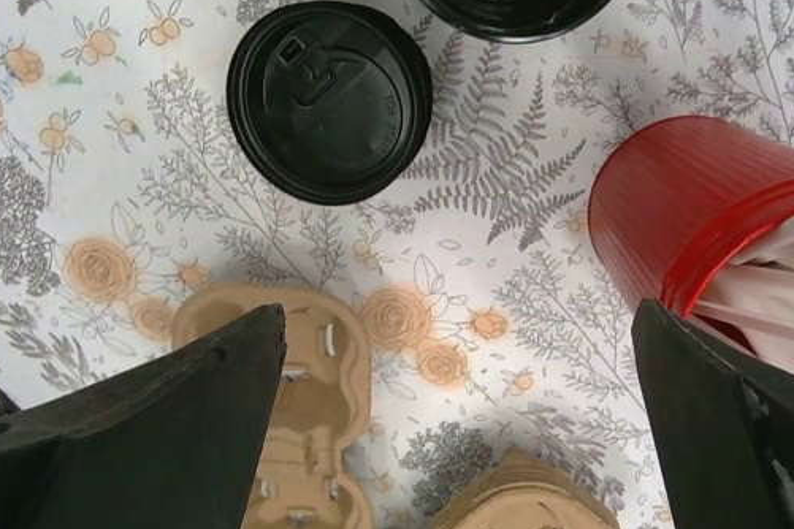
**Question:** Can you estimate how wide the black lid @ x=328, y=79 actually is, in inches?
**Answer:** 3.8 inches

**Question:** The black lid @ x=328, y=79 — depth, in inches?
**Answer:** 11.3 inches

